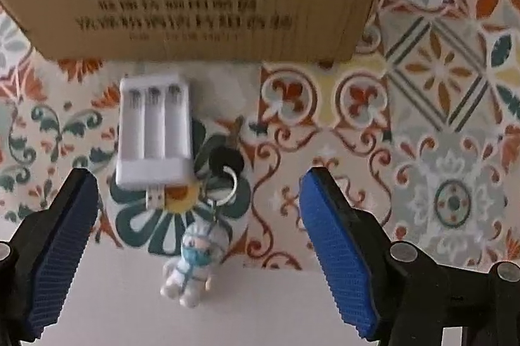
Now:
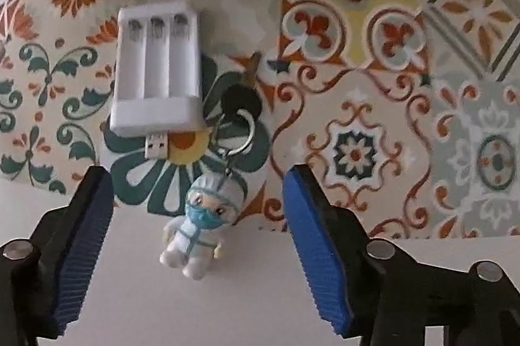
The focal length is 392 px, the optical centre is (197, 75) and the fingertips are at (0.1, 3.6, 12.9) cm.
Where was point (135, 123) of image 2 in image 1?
[137, 179]
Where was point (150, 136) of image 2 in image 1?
[150, 190]
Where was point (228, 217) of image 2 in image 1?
[216, 257]
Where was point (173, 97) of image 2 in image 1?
[168, 157]
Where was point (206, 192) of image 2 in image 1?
[197, 236]
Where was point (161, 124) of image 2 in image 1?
[159, 180]
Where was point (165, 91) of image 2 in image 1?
[162, 152]
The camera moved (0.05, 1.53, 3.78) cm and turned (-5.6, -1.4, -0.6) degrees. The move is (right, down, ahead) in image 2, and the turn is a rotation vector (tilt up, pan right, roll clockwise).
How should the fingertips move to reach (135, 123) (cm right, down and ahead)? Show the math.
In image 1: (137, 179)
Lens distortion: too large to triangulate
Estimated depth ≈ 19.5 cm
Right of the camera = (x - centre x) * depth / focal length = (135 - 197) * 19.5 / 392 = -3.1 cm
Down from the camera = (y - centre y) * depth / focal length = (123 - 75) * 19.5 / 392 = 2.4 cm
From the fingertips = (right, down, depth) - fingertips = (-3.1, 2.4, 19.5) - (0.1, 3.6, 12.9) = (-3.2, -1.2, 6.6) cm
Between the fingers? no
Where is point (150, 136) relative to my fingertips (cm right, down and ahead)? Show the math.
In image 1: (150, 190)
Lens distortion: too large to triangulate
Estimated depth ≈ 20.1 cm
Right of the camera = (x - centre x) * depth / focal length = (150 - 197) * 20.1 / 392 = -2.4 cm
Down from the camera = (y - centre y) * depth / focal length = (136 - 75) * 20.1 / 392 = 3.1 cm
From the fingertips = (right, down, depth) - fingertips = (-2.4, 3.1, 20.1) - (0.1, 3.6, 12.9) = (-2.5, -0.5, 7.2) cm
Between the fingers? no
